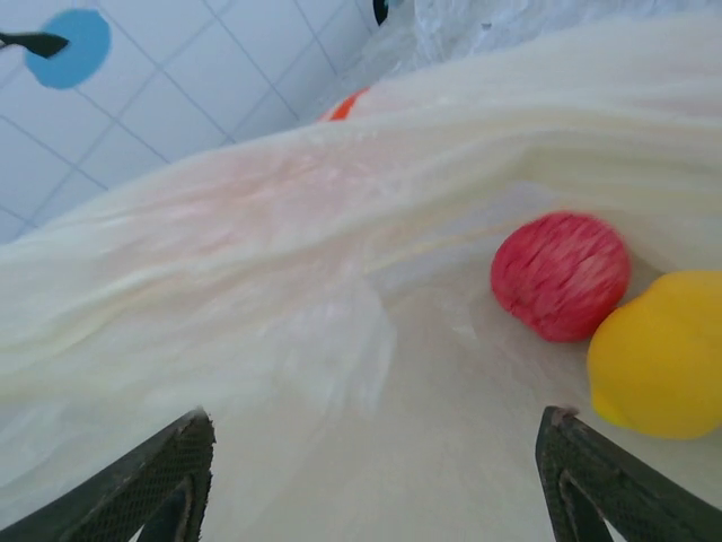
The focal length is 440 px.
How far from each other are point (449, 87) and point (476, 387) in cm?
28.0

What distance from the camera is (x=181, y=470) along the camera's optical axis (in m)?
0.08

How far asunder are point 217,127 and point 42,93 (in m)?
0.17

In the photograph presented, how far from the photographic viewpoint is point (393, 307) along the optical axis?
0.33 metres

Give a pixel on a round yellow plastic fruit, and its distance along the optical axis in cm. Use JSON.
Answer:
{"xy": [659, 357], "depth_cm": 18.0}

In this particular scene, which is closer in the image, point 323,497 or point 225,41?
point 323,497

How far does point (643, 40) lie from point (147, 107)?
0.47 metres

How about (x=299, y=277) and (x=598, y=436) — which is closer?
(x=598, y=436)

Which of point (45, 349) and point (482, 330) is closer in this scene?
point (482, 330)

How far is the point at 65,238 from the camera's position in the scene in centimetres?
41.9

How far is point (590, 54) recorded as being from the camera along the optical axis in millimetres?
361

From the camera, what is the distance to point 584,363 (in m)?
0.25

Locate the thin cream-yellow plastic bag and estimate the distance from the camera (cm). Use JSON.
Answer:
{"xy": [340, 225], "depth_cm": 36.0}

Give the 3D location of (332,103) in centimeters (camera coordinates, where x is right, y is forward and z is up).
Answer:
(-3.8, 51.0, 19.5)

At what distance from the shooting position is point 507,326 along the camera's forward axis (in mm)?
278

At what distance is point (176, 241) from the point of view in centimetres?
39.3

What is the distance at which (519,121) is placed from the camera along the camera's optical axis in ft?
1.13

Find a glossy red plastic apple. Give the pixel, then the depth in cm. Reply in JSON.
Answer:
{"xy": [561, 274], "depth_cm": 21.5}

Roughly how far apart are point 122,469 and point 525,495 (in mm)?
220

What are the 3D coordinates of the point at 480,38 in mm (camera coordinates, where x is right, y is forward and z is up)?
(115, 441, 234)
